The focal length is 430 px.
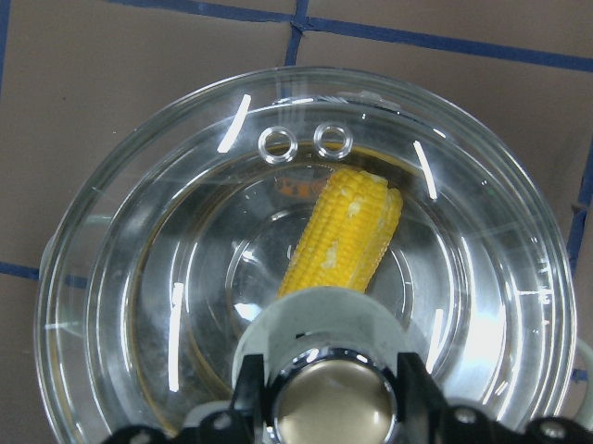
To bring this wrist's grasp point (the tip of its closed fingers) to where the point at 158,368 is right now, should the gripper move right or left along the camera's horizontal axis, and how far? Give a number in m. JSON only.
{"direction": "left", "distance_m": 0.093}

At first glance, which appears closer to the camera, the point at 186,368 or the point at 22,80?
the point at 186,368

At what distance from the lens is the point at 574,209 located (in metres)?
0.33

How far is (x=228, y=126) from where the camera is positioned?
0.22m

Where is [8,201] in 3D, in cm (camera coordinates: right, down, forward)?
(-25.2, -1.5, 36.6)

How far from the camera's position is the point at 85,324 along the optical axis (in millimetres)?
217

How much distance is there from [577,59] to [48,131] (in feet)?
1.39

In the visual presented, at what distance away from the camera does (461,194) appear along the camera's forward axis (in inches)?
9.02

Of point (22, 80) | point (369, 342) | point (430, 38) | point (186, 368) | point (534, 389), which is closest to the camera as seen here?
point (369, 342)

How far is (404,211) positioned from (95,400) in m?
0.20

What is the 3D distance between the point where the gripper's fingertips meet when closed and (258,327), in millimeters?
37

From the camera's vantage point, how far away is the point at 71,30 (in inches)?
13.72

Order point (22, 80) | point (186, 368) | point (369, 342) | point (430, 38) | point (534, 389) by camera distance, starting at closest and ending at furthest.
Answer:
point (369, 342)
point (534, 389)
point (186, 368)
point (430, 38)
point (22, 80)

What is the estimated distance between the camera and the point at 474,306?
25.3cm

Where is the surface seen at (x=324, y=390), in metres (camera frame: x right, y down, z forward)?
(0.008, 0.057, 0.142)

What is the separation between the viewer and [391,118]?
0.737ft

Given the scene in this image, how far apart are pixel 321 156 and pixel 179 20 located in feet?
0.62

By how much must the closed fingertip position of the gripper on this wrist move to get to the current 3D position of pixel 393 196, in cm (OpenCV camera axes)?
(4.2, -7.3, 8.9)

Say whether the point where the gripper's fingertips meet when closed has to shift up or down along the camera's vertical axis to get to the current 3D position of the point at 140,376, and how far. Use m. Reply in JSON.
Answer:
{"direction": "down", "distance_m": 0.027}

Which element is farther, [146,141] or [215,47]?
[215,47]

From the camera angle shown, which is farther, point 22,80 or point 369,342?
point 22,80

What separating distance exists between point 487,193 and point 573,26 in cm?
19.5

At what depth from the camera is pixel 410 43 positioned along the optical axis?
328 mm

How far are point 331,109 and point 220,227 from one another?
0.345 feet

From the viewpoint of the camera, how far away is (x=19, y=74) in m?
0.35

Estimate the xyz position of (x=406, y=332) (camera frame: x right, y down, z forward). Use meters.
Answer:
(0.070, 0.076, 0.286)
